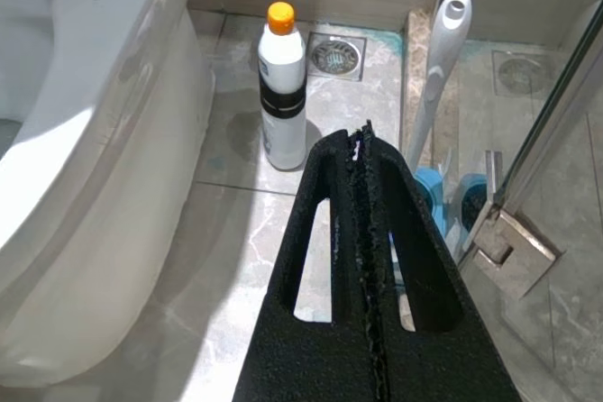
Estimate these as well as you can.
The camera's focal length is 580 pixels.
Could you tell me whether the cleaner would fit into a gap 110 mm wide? Yes.
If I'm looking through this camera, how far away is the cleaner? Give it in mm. About 747 mm.
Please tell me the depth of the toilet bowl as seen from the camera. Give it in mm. About 465 mm.
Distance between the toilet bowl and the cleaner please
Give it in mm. About 324 mm.
